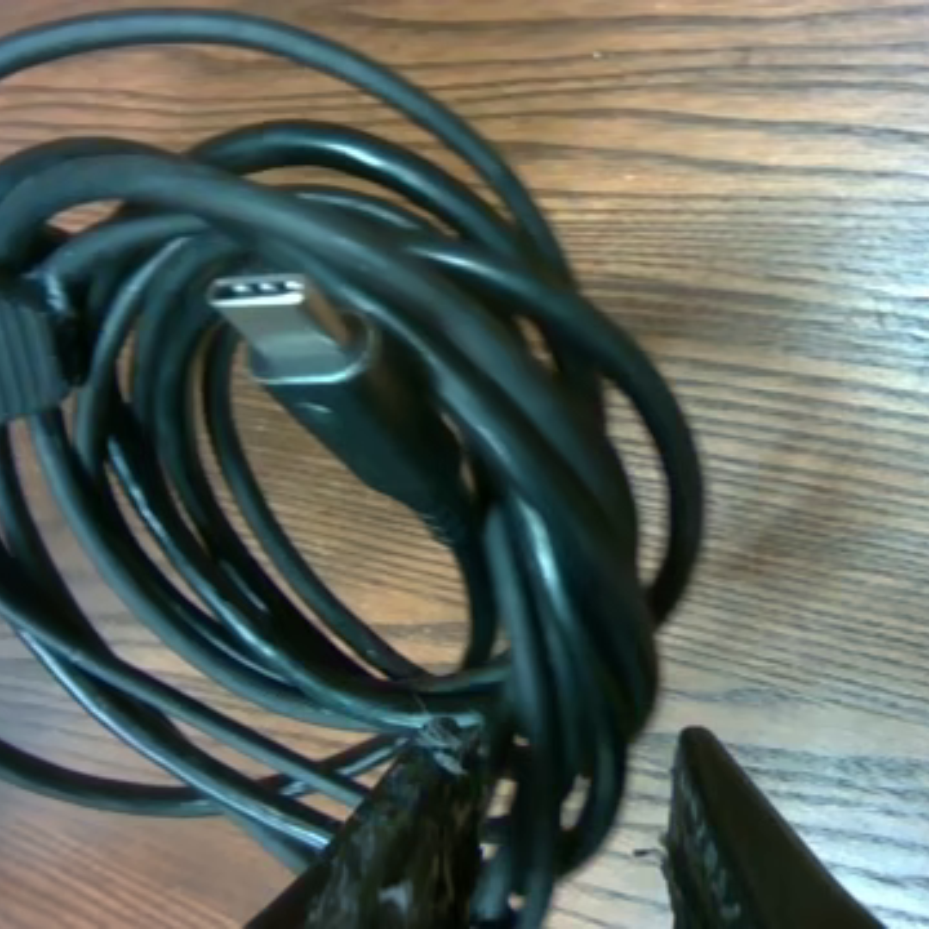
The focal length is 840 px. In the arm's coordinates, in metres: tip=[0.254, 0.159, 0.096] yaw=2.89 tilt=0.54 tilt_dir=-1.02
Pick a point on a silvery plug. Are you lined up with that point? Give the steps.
Silvery plug: at (287, 321)
Going straight down, the gripper lands at: (609, 744)
Error right in the picture ≈ -0.019 m
Error up in the picture ≈ 0.049 m
Picture right, in the arm's axes = (cos(yaw), sin(yaw)) = (cos(2.89), sin(2.89)) = (-0.969, 0.249)
Picture up, in the arm's axes = (-sin(yaw), cos(yaw)) = (-0.249, -0.969)
Move = error right × picture right + error up × picture up = -0.019 × (-0.969, 0.249) + 0.049 × (-0.249, -0.969) = (0.006, -0.052) m
Goal = tip + move = (0.254, 0.159) + (0.006, -0.052) = (0.260, 0.107) m
Length of the move = √(0.006² + (-0.052)²) = 0.052 m
Lined up (within 0.02 m)? 0.052 ≥ 0.02, so no
